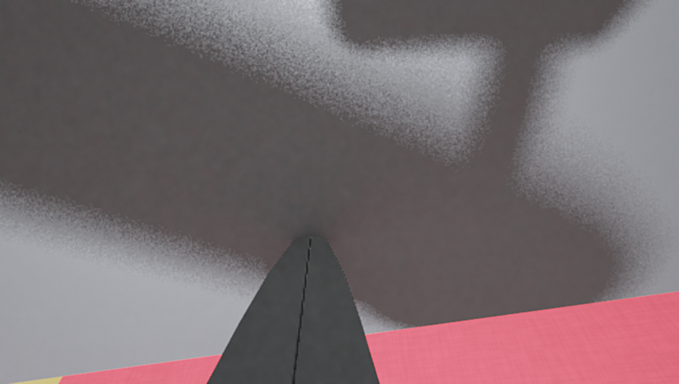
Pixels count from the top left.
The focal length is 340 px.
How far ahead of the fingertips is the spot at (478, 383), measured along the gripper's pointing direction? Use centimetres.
Approx. 10.7cm.
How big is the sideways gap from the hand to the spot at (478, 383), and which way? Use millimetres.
175mm to the right.
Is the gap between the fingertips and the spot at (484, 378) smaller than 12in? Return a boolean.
False
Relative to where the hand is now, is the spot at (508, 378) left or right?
Right.
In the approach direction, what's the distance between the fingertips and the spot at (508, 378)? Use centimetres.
Approx. 11.0cm.
